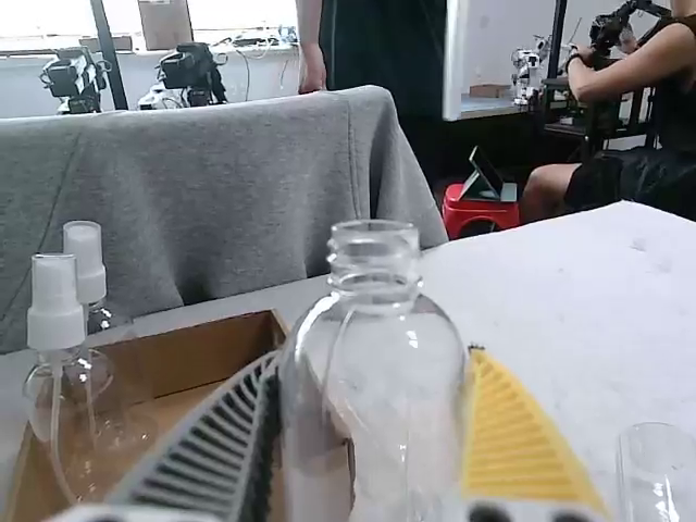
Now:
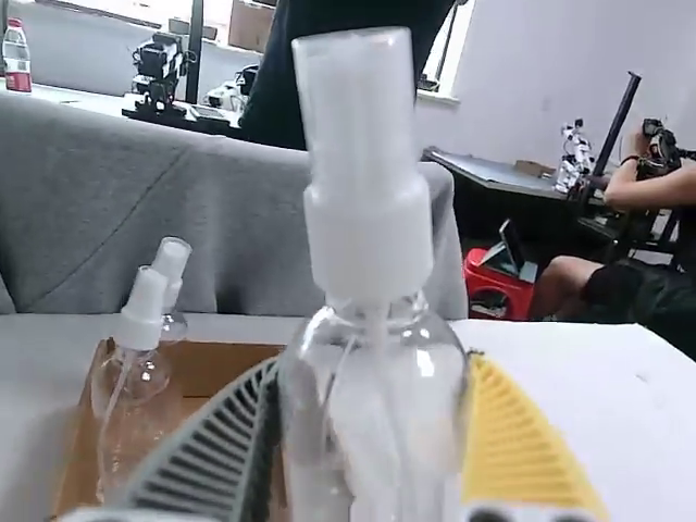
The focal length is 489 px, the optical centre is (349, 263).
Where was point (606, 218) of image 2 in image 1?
[571, 117]
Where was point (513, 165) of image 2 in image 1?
[468, 93]
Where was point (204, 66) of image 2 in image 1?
[127, 77]
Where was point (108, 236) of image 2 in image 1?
[33, 253]
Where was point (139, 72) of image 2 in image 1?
[54, 95]
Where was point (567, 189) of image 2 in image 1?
[526, 101]
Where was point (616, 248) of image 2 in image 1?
[588, 144]
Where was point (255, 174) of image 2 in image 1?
[169, 141]
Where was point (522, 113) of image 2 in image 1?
[462, 38]
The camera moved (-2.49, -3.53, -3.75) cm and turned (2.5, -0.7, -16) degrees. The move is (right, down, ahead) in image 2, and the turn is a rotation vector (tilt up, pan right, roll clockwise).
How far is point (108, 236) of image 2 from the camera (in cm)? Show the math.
Match in image 1: (33, 253)
Lens distortion: small
With the camera's turn undone = (33, 253) rotated by (-2.5, 0.7, 16) degrees = (54, 189)
Disparity in x = 54 − 108 = -54 px
Pixels from centre = 54 − 349 = -295 px
Depth = (focal length × move right − pixels from centre × move ahead) / disparity = (489 × (-2.49) − (-295) × (-3.75)) / (-54) = (-1217.61 − 1106.25) / (-54) = -2323.86 / (-54) = 43.0 cm
